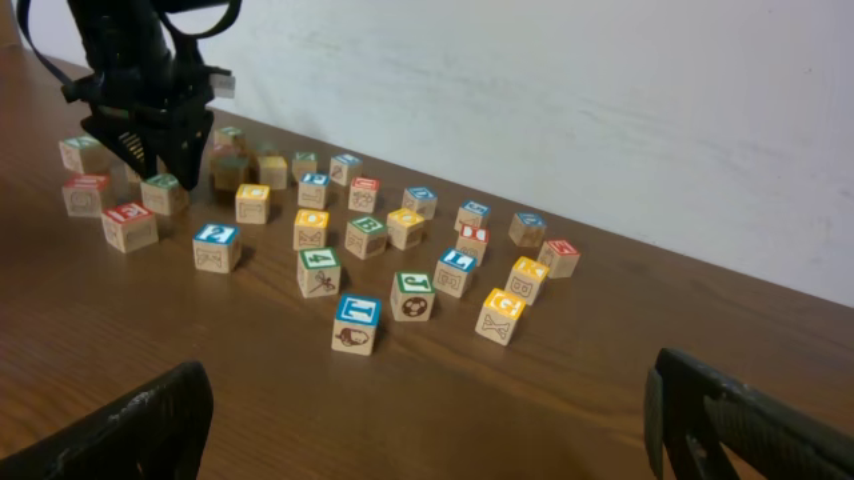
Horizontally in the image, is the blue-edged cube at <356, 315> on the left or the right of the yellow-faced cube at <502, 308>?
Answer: Left
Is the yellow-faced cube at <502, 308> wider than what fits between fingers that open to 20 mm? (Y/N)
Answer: Y
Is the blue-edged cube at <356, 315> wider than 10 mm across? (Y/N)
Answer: Y
